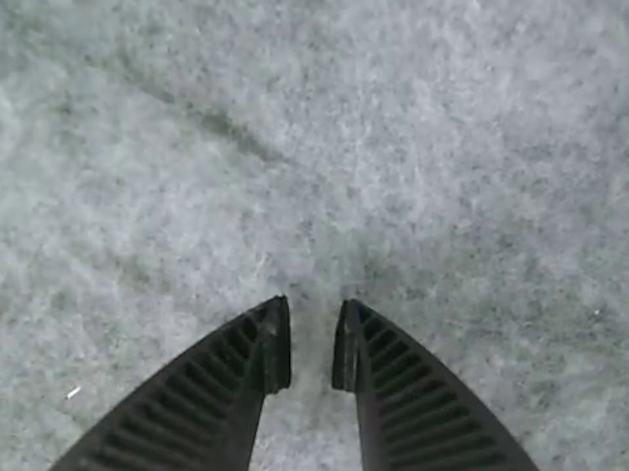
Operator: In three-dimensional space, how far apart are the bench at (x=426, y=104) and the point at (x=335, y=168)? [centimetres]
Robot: 2.4 centimetres
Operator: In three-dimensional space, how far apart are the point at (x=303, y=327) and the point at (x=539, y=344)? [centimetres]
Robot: 5.4 centimetres
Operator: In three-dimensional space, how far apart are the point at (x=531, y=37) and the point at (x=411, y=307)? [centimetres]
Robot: 6.4 centimetres
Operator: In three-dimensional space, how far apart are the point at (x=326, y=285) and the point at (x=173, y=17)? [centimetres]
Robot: 6.6 centimetres
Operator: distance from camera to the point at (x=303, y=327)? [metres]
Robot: 0.133 metres
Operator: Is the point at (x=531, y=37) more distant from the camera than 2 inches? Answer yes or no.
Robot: yes
